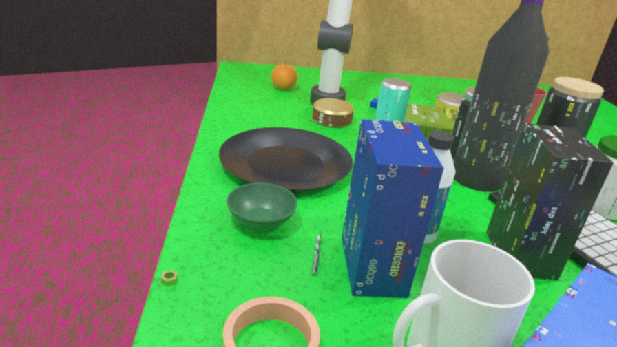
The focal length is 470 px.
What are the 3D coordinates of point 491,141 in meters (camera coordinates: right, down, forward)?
(0.288, -0.050, 0.740)

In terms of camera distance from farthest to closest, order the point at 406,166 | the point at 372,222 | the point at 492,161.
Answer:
the point at 492,161 → the point at 372,222 → the point at 406,166

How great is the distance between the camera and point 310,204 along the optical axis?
2.289 feet

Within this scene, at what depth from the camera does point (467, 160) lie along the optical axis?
0.774 metres

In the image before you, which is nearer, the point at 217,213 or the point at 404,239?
the point at 404,239

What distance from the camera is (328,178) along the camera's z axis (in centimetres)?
74.5

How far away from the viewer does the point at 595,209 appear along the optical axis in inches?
29.10

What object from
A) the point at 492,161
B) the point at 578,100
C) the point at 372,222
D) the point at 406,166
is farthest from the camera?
the point at 578,100

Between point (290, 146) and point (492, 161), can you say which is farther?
point (290, 146)

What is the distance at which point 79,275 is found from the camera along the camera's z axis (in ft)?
5.598

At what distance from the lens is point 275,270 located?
56.5 centimetres

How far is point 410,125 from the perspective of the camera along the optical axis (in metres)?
0.545

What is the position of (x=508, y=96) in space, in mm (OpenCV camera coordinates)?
(299, -115, 703)

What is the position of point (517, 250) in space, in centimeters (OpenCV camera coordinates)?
(25.8, 9.5, 57.9)

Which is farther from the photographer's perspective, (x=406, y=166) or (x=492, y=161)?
(x=492, y=161)

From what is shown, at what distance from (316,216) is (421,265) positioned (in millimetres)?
162

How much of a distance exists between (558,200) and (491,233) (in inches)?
5.27

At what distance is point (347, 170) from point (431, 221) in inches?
7.31

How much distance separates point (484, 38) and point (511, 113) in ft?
2.210

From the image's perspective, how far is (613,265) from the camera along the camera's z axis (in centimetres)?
61.6

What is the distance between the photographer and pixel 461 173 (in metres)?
0.792

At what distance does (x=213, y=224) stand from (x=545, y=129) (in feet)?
1.455

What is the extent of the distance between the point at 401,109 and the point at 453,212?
207 mm
